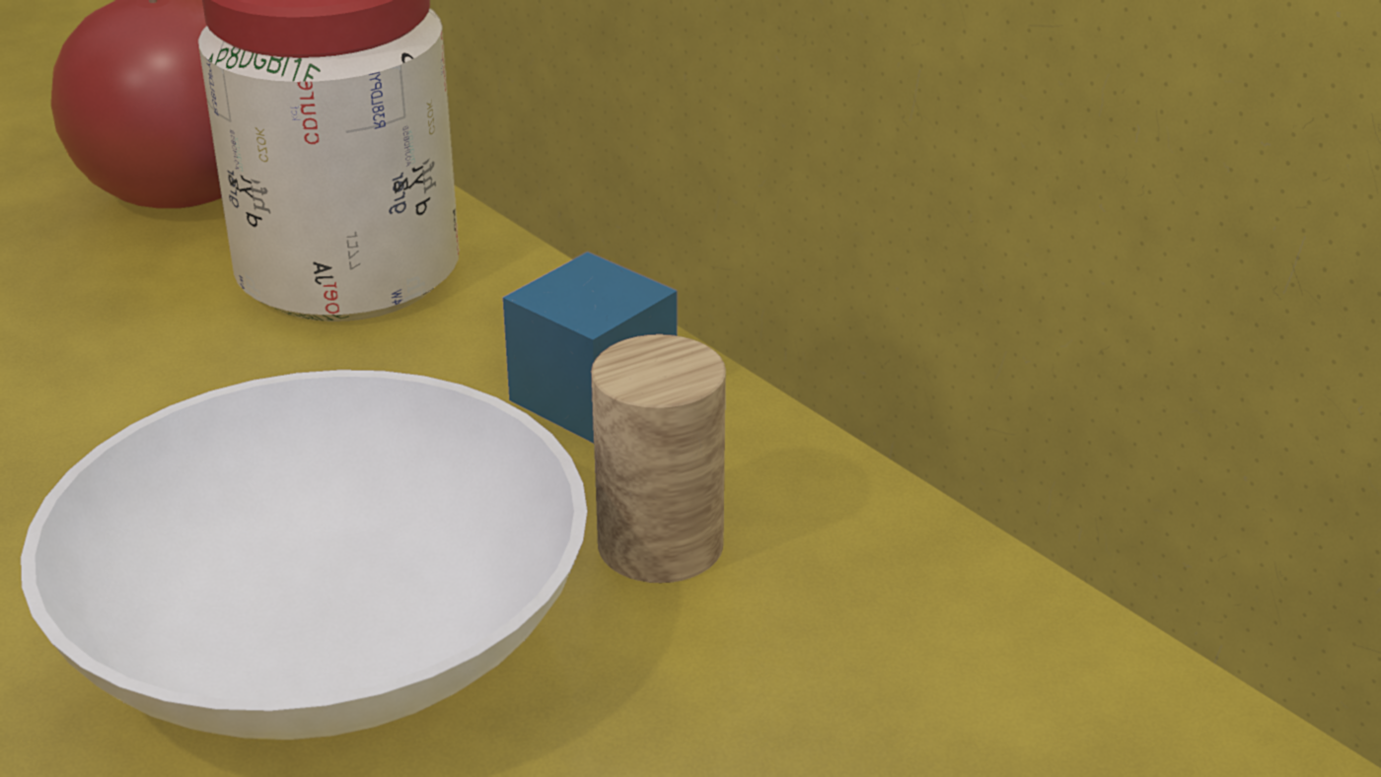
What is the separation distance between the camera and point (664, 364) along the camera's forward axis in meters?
0.454

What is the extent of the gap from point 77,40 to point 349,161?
0.126m

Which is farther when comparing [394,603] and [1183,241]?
[1183,241]

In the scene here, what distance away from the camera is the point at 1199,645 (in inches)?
33.30

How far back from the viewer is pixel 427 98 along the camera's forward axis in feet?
1.804

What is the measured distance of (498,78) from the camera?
1.147 meters

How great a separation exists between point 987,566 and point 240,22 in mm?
254

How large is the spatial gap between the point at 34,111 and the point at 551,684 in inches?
15.06

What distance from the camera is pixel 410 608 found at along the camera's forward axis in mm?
454

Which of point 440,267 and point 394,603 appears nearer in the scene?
point 394,603

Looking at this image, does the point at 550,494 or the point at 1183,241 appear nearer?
the point at 550,494

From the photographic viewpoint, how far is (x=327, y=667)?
43.6 cm

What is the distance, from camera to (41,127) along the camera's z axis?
27.20 inches

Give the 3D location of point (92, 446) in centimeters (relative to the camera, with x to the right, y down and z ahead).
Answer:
(-16.6, 1.6, 51.9)

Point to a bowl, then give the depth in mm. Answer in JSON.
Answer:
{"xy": [305, 551], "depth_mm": 472}

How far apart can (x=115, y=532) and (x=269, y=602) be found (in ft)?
0.136

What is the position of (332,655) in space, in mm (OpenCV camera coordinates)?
(-84, 63, 440)

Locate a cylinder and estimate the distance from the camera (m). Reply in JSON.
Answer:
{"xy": [659, 457], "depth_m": 0.447}

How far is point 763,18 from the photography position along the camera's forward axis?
0.929 meters
